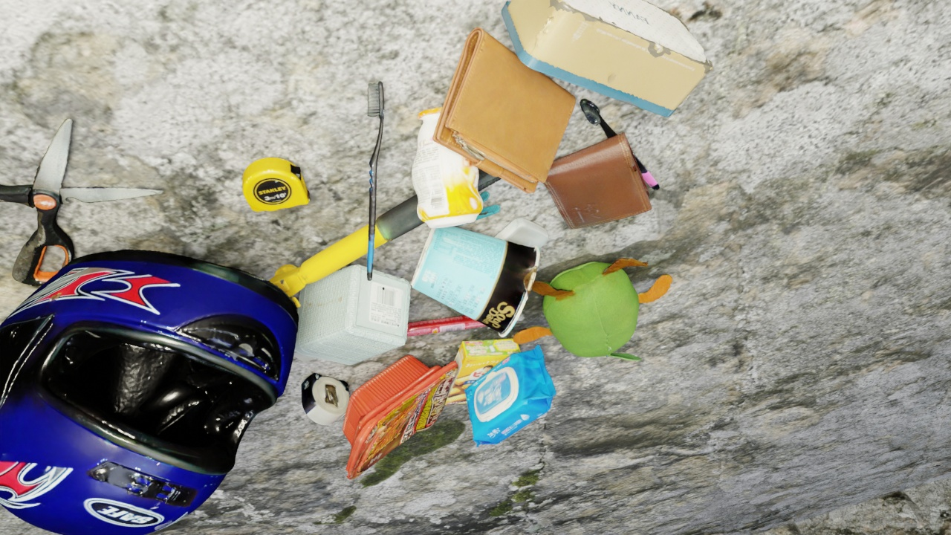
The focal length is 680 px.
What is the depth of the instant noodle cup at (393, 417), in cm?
96.9
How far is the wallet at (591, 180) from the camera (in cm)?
74.7
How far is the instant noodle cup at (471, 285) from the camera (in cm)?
76.2
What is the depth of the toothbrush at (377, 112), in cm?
63.7
